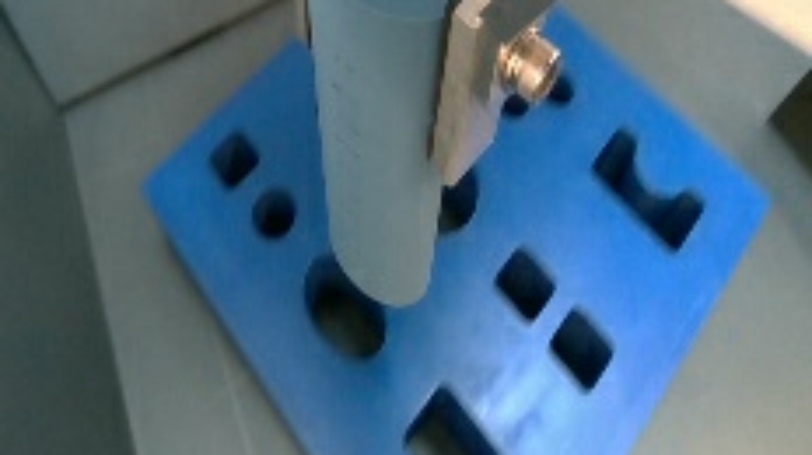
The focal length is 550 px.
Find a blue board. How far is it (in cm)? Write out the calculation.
Pixel: (603, 232)
Edge pixels: (298, 441), (647, 92)
Apparent size = √((647 − 298)² + (441 − 92)²) = 494 px
True size ≈ 22.8 cm
Distance from the camera = focal length × true size / apparent size = 550 × 22.8 / 494 = 25.4 cm
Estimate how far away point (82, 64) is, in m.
0.355
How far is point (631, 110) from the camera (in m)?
0.294
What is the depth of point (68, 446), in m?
0.243
